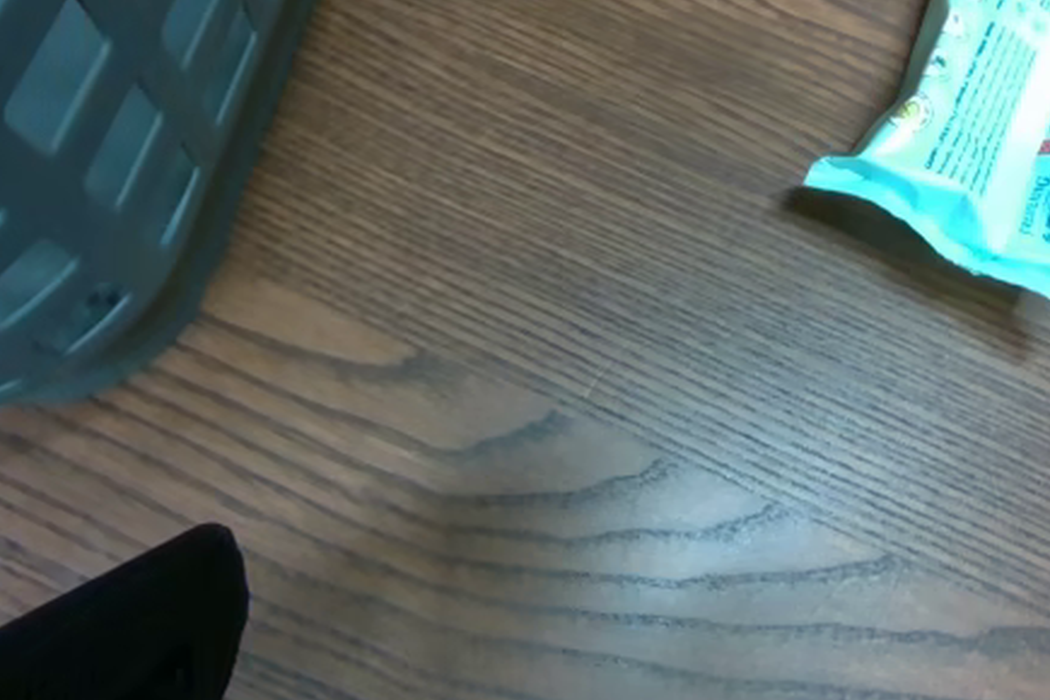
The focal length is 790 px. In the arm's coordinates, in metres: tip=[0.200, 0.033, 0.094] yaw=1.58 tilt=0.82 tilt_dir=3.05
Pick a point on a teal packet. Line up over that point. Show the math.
Teal packet: at (1043, 51)
Where the gripper would land: (591, 577)
Offset right in the image ≈ 0.126 m
Offset up in the image ≈ 0.146 m
Image right, in the arm's axes = (cos(yaw), sin(yaw)) = (cos(1.58), sin(1.58)) = (-0.009, 1.000)
Image up, in the arm's axes = (-sin(yaw), cos(yaw)) = (-1.000, -0.009)
Move = offset right · image right + offset up · image up = 0.126 · (-0.009, 1.000) + 0.146 · (-1.000, -0.009) = (-0.147, 0.125) m
Goal = tip + move = (0.200, 0.033) + (-0.147, 0.125) = (0.053, 0.158) m
Distance to move = √((-0.147)² + 0.125²) = 0.193 m
Lined up to begin with (within 0.02 m)? 0.193 ≥ 0.02, so no
